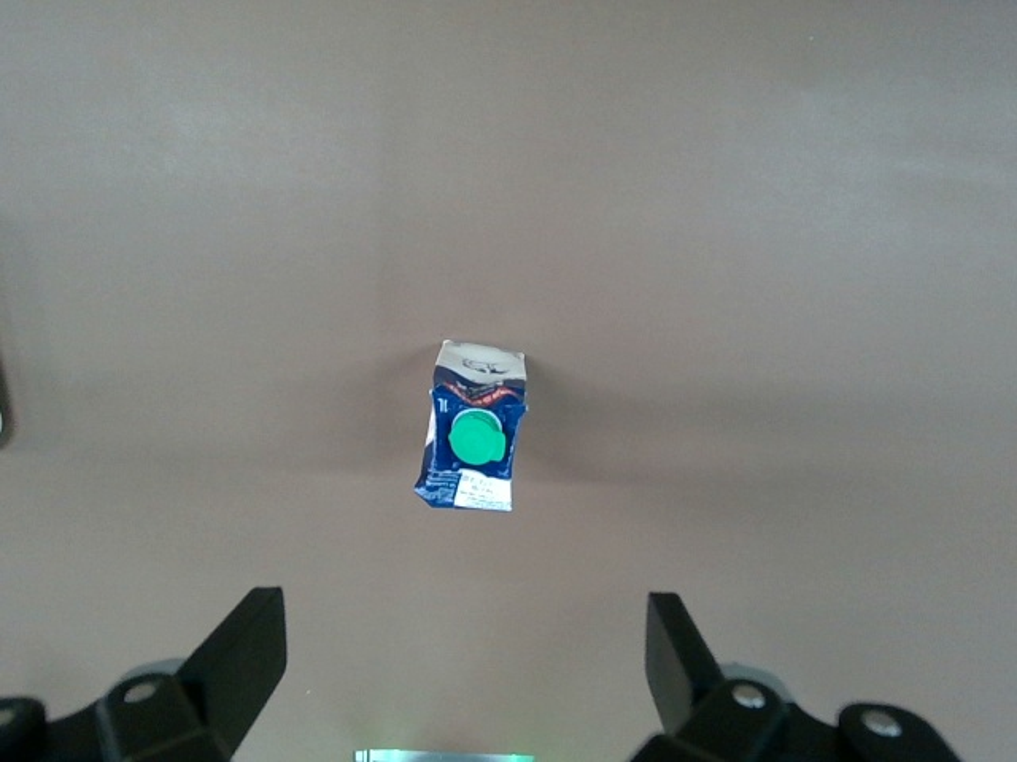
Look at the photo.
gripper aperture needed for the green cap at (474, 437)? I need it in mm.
About 33 millimetres
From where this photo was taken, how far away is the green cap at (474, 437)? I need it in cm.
About 38.1 centimetres
